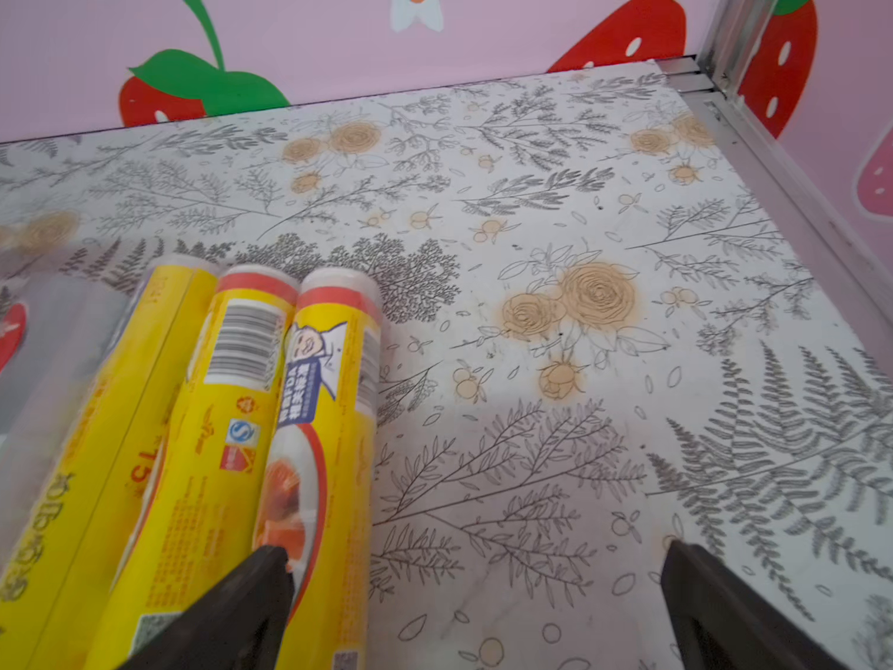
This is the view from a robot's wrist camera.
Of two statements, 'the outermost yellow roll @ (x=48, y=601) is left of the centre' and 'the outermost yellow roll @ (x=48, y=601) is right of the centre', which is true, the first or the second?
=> The first
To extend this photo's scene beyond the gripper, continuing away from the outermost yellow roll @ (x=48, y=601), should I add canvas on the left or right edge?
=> Right
